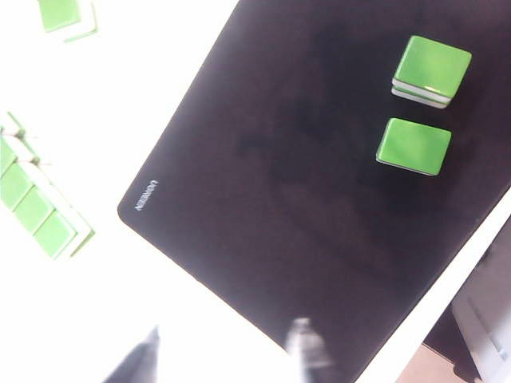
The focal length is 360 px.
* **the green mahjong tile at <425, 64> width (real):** 44 mm.
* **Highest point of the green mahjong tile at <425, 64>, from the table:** 46 mm.
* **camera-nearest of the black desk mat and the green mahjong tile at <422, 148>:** The green mahjong tile.
